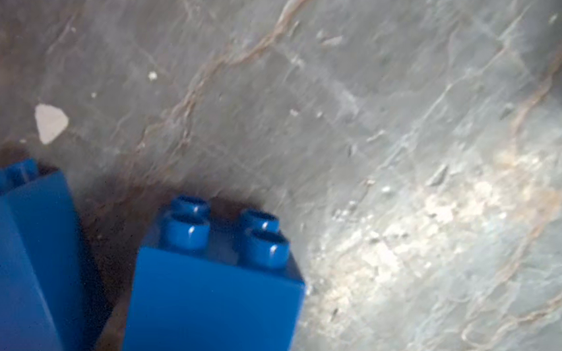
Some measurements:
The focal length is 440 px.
**Question:** i need the depth for the spot at (x=13, y=307)
Reply in plain English.
**Answer:** 0.076 m from the camera.

**Question:** Work out how far the spot at (x=281, y=282) is from the camera's viewpoint. Reply in plain English.
**Answer:** Somewhere near 0.082 m.

**Question:** How much distance lies between the spot at (x=13, y=307) and the spot at (x=386, y=218), point to point? Reply in plain English.
**Answer:** About 0.087 m.

**Question:** How far is the spot at (x=237, y=58) from me, looking through this camera? Reply in plain English.
**Answer:** About 0.106 m.

**Question:** distance from camera to the spot at (x=258, y=159)? Reply in plain English.
**Answer:** Somewhere near 0.110 m.

**Question:** What's the distance from my viewpoint to the spot at (x=364, y=47)? Reply in plain English.
**Answer:** It's about 0.109 m away.

**Question:** The spot at (x=364, y=47) to the spot at (x=281, y=282), how far? Reply in plain English.
**Answer:** They're about 0.055 m apart.

